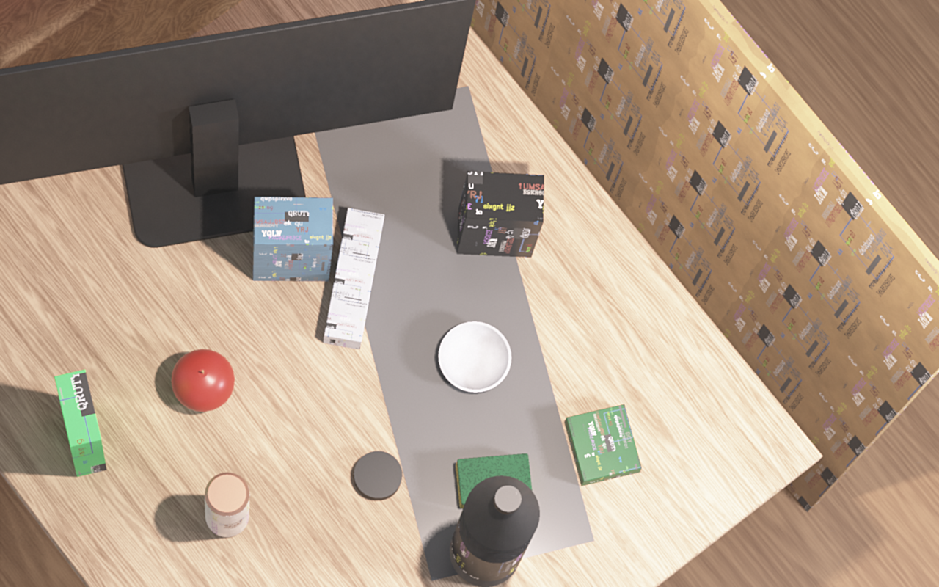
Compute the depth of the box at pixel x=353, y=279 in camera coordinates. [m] 3.67m
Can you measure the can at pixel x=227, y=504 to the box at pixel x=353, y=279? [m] 0.36m
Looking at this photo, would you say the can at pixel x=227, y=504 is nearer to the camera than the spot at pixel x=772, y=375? yes
